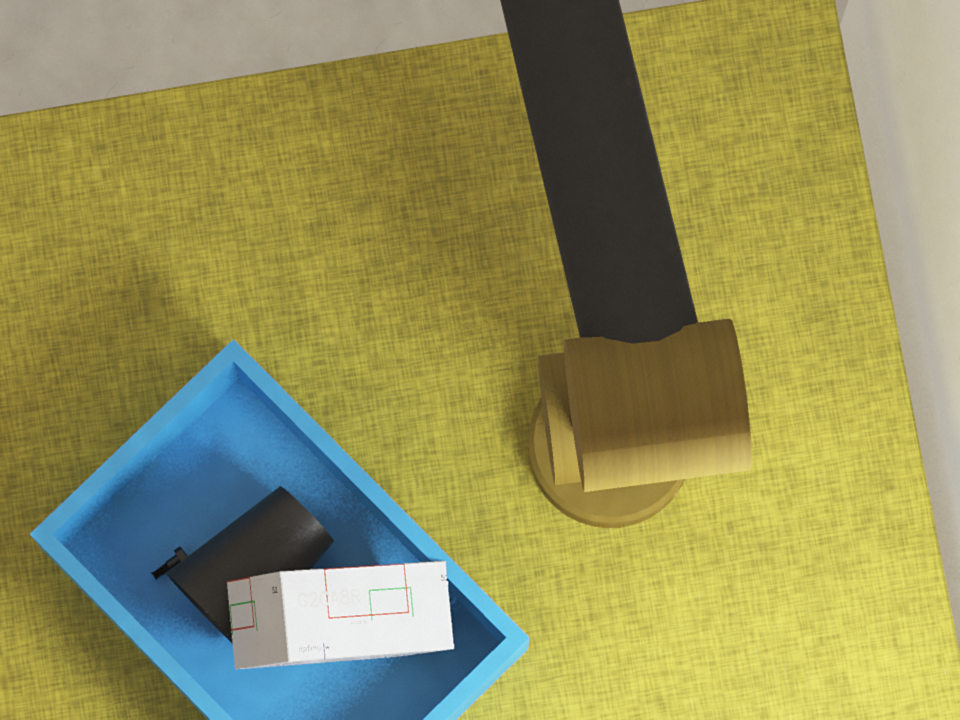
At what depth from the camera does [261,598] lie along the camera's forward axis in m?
2.915

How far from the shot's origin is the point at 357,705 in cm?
302.2

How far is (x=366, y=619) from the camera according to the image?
2925mm

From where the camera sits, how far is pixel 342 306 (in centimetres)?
307.6

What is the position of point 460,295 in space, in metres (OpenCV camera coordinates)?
(-0.014, -0.047, 3.078)

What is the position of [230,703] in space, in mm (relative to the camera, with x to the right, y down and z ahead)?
(-179, 247, 3022)

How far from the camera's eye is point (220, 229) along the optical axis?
3086 millimetres

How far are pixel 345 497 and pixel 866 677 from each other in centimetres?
39.8

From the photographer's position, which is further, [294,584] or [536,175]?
[536,175]

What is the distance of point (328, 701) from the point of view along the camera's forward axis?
3.022 m

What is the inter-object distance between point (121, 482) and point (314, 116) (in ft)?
1.019

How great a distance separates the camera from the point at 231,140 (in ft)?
10.165

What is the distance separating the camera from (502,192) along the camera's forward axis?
3.092 metres

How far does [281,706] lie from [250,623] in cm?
11.5

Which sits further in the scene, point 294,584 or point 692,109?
point 692,109

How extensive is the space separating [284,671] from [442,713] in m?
0.140
